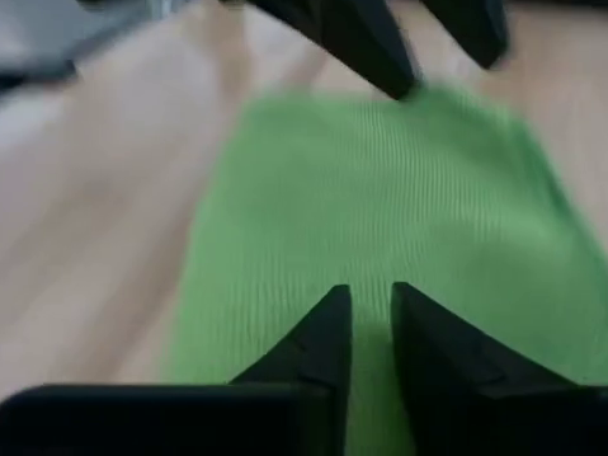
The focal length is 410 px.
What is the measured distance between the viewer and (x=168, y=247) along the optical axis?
176mm

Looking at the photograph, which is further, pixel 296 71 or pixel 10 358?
pixel 296 71

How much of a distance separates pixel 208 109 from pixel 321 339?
0.22 metres

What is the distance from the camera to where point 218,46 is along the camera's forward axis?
0.34 metres

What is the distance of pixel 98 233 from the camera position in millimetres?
184

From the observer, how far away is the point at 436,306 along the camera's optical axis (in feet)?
0.29

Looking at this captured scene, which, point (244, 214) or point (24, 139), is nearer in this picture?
point (244, 214)

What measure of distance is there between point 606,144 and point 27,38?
1.448 feet

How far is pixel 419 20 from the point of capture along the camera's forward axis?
0.38m

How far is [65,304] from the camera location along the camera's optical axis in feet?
0.51

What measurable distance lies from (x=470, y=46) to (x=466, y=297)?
0.08 metres

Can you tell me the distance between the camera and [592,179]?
0.20 m

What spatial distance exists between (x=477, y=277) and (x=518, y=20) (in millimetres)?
349

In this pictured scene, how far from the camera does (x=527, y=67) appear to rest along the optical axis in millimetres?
300

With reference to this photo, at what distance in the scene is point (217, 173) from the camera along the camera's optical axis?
0.669ft

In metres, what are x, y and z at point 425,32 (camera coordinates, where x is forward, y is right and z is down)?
(0.358, 0.109, -0.174)

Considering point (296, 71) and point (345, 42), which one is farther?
point (296, 71)

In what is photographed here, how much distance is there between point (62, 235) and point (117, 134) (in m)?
0.08

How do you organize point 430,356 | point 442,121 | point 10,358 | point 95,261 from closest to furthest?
point 430,356
point 10,358
point 95,261
point 442,121

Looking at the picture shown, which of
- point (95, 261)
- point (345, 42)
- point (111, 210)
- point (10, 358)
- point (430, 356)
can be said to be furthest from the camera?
point (111, 210)

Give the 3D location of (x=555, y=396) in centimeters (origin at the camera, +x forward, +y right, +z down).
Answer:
(3.9, 2.5, 1.7)

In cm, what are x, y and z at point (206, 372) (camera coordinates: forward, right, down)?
(13.0, -3.0, 4.5)

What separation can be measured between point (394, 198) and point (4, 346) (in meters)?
0.16
